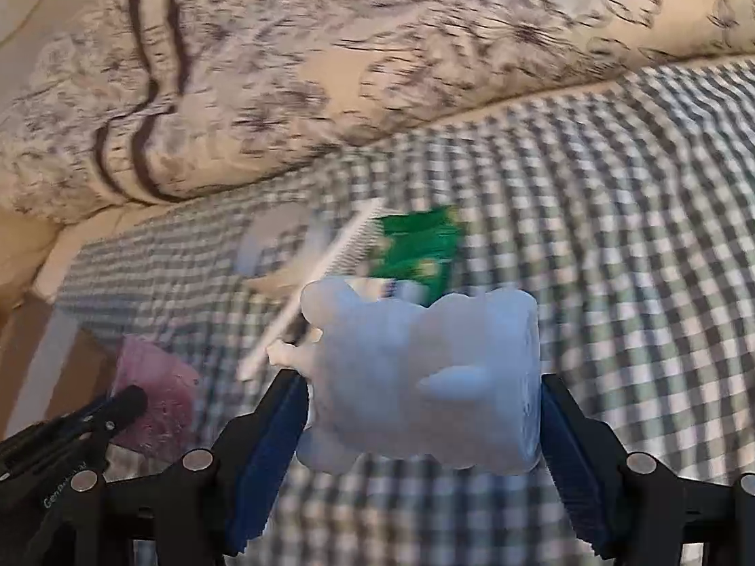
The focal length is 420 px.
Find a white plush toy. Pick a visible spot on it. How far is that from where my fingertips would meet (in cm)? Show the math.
Where the fingertips would meet: pixel (424, 384), depth ≈ 12.9 cm
White plush toy: pixel (420, 363), depth ≈ 10.1 cm
Ahead = object depth - fingertip depth = 10.1 - 12.9 = -2.8 cm
Right of the fingertips ≈ -0.1 cm
Down from the fingertips ≈ -1.4 cm
Distance = √(ahead² + right² + down²) = √((-2.8)² + (-0.1)² + (-1.4)²) = 3.1 cm
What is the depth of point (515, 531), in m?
0.174
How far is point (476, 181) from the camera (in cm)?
30.8
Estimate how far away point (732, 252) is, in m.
0.204
